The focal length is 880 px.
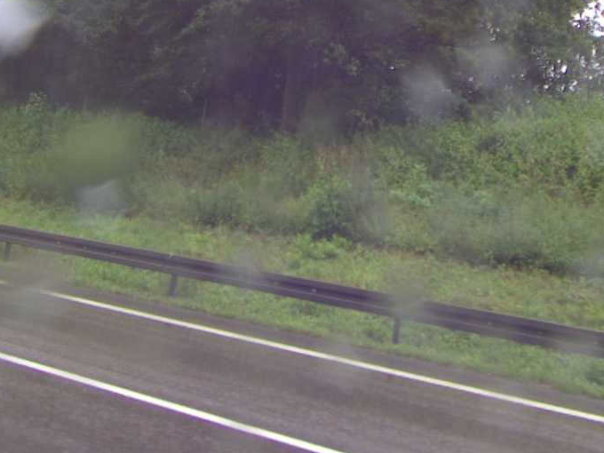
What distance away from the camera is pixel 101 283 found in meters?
14.5

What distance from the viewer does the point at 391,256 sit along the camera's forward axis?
49.1ft

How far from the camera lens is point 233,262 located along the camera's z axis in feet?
50.1

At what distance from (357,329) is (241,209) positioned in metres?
5.82

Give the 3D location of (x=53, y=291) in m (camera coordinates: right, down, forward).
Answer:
(-3.70, 0.94, 13.21)

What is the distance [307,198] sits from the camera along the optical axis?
1734cm

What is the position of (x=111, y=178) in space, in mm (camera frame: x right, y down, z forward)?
(-4070, -989, 18863)

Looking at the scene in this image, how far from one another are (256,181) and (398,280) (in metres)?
6.62

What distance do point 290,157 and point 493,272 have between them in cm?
613

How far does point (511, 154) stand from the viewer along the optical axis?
59.4 ft

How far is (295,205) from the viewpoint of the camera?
17.6 metres

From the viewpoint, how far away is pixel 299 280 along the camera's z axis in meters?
12.6

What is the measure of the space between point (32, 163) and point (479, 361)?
1484 cm

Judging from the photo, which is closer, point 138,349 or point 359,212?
point 138,349

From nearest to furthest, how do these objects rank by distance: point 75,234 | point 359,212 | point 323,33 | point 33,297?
point 33,297 < point 359,212 < point 75,234 < point 323,33

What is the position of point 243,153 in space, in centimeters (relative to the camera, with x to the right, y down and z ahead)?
(-146, -180, 2235)

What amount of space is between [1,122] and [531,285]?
18.8 m

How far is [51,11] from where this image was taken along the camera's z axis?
26956 millimetres

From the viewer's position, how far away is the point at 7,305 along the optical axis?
11073mm

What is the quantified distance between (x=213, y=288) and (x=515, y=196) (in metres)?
5.97

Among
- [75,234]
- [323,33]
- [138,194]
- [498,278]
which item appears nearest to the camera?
[498,278]

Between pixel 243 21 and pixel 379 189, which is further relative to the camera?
pixel 243 21

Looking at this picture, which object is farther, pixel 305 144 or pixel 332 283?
pixel 305 144
